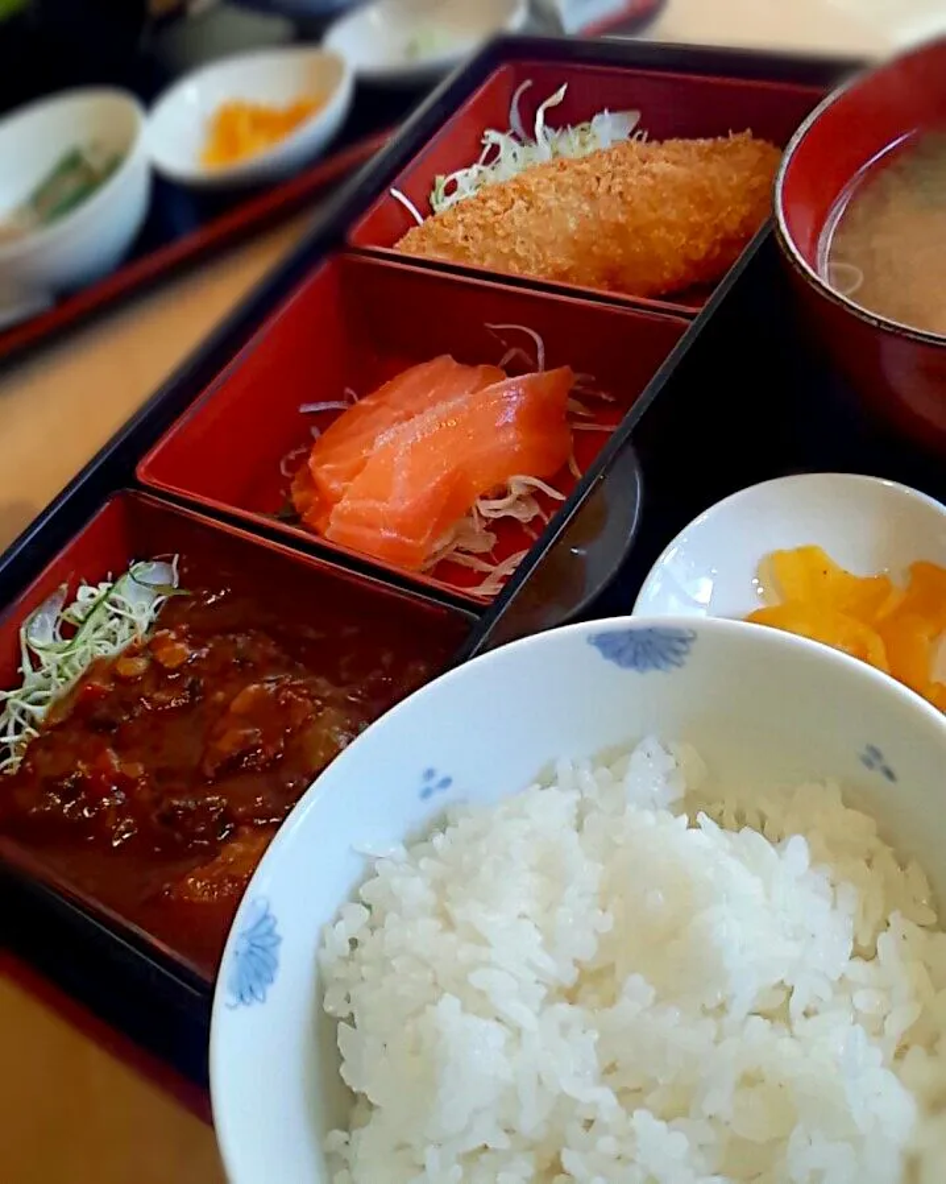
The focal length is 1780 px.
[request] Hey, how wide's the red lacquer bento box interior at [376, 347]? I need it in metres. Roughly is fine.
[reply] 0.09 metres
[request] Let me know the depth of the red lacquer bento box interior at [376, 347]. I need it in metres. Roughly is fine.
[reply] 0.49 metres
[request] How long is the red lacquer bento box interior at [376, 347], as best you can tell? I need it in metres. Roughly is fine.
[reply] 0.15 metres
[request] At what distance from the camera does the breaded fried cutlet at [615, 216] appear? I need it in metres. Roughly is fine.
[reply] 0.47 metres
[request] How much is the distance from the breaded fried cutlet at [615, 216] to the red lacquer bento box interior at [376, 347]? I need it in metres. Roughly is fine.
[reply] 0.07 metres
[request] What is the true length of the breaded fried cutlet at [615, 216], not its size in pixels? I need it in metres. Roughly is fine.
[reply] 0.10 metres
